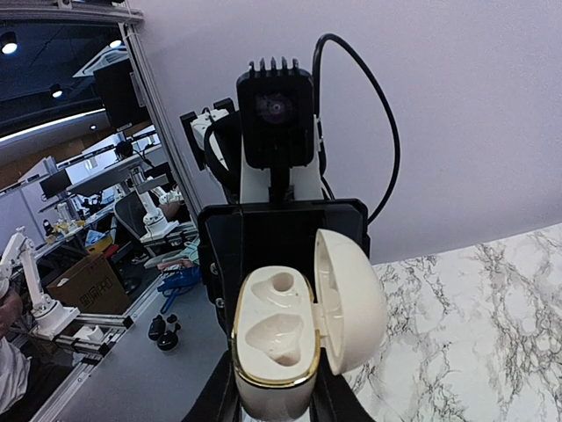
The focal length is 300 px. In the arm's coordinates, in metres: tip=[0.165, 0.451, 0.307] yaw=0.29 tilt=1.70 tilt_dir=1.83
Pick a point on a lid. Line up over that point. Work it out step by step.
Lid: at (349, 294)
Where the gripper would land: (276, 362)
Error right in the image ~ 0.028 m
Error up in the image ~ -0.010 m (measured in the arm's xy plane; from this camera angle, the point appears above the landing spot)
Image right, in the arm's axes = (cos(yaw), sin(yaw)) = (cos(0.29), sin(0.29)) = (0.958, 0.286)
Image up, in the arm's axes = (-sin(yaw), cos(yaw)) = (-0.286, 0.958)
Move = error right * image right + error up * image up = 0.028 * (0.958, 0.286) + (-0.010) * (-0.286, 0.958) = (0.030, -0.002) m
Target = tip + move = (0.165, 0.451) + (0.030, -0.002) = (0.195, 0.449) m
Distance to move = sqrt(0.030**2 + (-0.002)**2) = 0.030 m
Lined up before moving (within 0.02 m)? 0.030 >= 0.02, so no
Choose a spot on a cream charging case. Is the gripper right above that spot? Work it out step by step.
Cream charging case: at (282, 330)
Where the gripper would land: (276, 362)
Error right in the image ~ 0.009 m
Error up in the image ~ -0.010 m (measured in the arm's xy plane; from this camera angle, the point appears above the landing spot)
Image right, in the arm's axes = (cos(yaw), sin(yaw)) = (cos(0.29), sin(0.29)) = (0.958, 0.286)
Image up, in the arm's axes = (-sin(yaw), cos(yaw)) = (-0.286, 0.958)
Move = error right * image right + error up * image up = 0.009 * (0.958, 0.286) + (-0.010) * (-0.286, 0.958) = (0.011, -0.007) m
Target = tip + move = (0.165, 0.451) + (0.011, -0.007) = (0.176, 0.444) m
Distance to move = sqrt(0.011**2 + (-0.007)**2) = 0.013 m
Lined up (within 0.02 m)? 0.013 < 0.02, so yes
